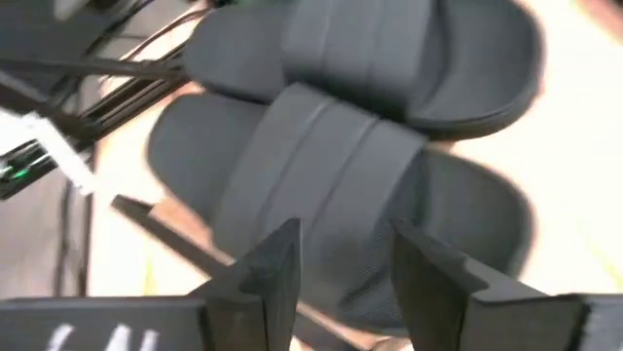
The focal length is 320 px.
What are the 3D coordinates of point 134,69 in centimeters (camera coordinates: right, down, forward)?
(-28.6, -16.6, 49.0)

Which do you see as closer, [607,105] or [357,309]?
[357,309]

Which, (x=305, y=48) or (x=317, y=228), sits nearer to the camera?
(x=317, y=228)

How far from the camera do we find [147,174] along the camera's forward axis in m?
0.497

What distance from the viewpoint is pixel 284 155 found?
141 mm

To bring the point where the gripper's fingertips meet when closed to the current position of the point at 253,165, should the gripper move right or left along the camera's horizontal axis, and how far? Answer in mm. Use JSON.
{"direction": "left", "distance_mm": 40}

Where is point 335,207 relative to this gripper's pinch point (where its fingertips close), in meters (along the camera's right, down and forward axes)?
(-0.003, -0.006, 0.021)

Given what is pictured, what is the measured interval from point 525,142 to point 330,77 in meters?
0.232

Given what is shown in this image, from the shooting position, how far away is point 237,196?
0.147 metres

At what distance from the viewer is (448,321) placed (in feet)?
0.215

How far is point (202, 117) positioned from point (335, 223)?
14.0 cm

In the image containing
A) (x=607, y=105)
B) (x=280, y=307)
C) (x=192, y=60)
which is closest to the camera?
(x=280, y=307)

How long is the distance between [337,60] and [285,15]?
95 mm

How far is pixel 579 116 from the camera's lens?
0.919 feet

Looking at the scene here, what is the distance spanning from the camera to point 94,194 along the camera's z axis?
1.762 ft

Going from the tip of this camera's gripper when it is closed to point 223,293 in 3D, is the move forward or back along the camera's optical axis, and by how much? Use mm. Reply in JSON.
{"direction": "back", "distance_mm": 52}

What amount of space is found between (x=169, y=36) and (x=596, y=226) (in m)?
0.696

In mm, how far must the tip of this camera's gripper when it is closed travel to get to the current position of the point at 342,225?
20

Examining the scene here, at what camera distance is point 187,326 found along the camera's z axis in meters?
0.035

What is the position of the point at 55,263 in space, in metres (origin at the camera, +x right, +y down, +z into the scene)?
(-0.431, 0.145, 0.516)

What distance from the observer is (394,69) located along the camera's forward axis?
0.145 metres

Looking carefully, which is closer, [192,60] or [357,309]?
[357,309]

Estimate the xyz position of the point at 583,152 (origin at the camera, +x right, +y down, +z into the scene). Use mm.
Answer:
(230, -20, 270)

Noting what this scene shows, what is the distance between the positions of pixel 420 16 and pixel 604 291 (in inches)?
9.79

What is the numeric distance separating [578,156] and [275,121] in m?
0.274

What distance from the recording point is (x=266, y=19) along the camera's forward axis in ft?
0.733

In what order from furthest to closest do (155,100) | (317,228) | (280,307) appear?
(155,100) > (317,228) > (280,307)
